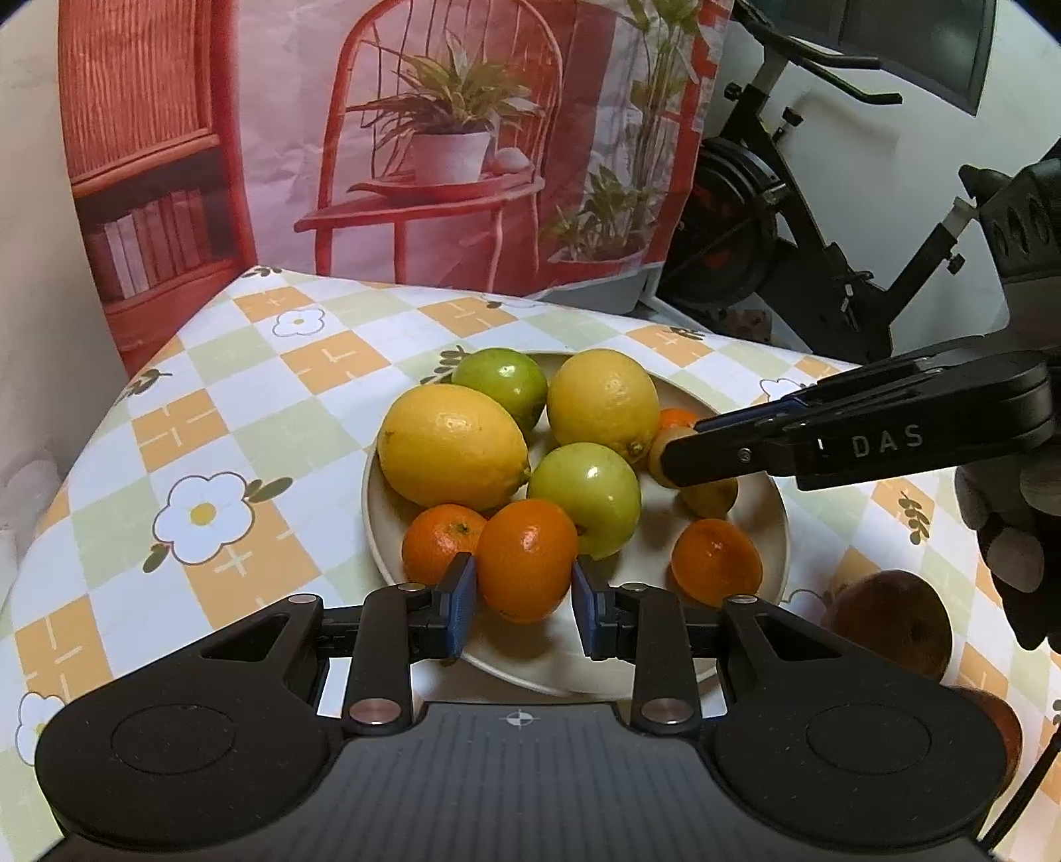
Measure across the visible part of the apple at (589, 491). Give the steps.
Physical size ~ 4.7 cm
Edges: (552, 451), (631, 536)
Apparent size = sqrt((631 - 552)**2 + (536 - 451)**2) = 116 px
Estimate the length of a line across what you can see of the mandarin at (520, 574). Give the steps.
Physical size ~ 4.0 cm
Edges: (509, 620), (539, 499)
Apparent size = sqrt((539 - 509)**2 + (620 - 499)**2) = 125 px
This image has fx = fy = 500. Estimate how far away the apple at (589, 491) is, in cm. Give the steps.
Depth = focal length * physical size / apparent size = 500 * 4.7 / 116 = 20.3 cm
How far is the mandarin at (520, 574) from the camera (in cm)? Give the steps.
Depth = focal length * physical size / apparent size = 500 * 4.0 / 125 = 16.0 cm
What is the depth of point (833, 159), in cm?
104.1
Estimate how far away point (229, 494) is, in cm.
21.7
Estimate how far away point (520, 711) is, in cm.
6.1
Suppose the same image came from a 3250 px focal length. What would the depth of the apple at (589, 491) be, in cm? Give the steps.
Depth = focal length * physical size / apparent size = 3250 * 4.7 / 116 = 131.7 cm
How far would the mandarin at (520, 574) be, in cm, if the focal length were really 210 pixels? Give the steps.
Depth = focal length * physical size / apparent size = 210 * 4.0 / 125 = 6.7 cm
